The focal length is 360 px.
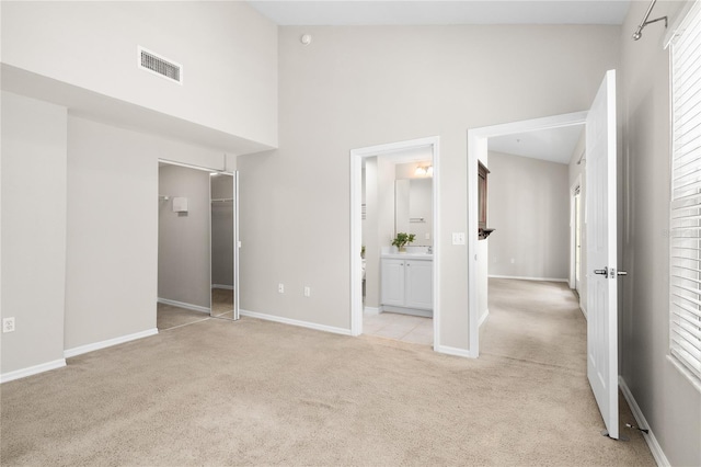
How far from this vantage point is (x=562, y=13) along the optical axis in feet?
9.15

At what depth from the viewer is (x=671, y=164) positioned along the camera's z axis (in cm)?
167

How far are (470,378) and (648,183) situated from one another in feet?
5.90

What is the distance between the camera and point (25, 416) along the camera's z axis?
89.4 inches

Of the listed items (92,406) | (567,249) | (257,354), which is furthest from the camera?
(567,249)

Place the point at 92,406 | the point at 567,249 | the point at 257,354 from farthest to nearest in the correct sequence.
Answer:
the point at 567,249, the point at 257,354, the point at 92,406

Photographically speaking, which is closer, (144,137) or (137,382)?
(137,382)

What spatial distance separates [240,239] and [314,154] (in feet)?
5.45

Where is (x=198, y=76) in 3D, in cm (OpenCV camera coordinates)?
(-149, -155, 352)

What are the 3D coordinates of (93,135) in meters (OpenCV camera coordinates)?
(-2.53, -0.97, 3.53)

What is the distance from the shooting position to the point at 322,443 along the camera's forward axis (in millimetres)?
1969

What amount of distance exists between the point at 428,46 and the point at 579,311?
4.35 meters

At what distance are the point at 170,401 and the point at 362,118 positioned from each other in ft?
10.3

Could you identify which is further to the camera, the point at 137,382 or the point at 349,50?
the point at 349,50

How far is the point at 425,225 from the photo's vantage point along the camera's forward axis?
5.71 meters

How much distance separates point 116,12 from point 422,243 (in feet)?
15.1

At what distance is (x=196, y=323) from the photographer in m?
4.53

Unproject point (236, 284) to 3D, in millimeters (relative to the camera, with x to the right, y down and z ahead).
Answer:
(-1547, 689, 4832)

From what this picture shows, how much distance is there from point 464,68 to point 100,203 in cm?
381

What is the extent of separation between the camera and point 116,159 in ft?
12.2

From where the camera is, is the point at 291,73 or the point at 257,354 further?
the point at 291,73

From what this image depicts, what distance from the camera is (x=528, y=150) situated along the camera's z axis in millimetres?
8289

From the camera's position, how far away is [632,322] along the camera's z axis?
2447 mm
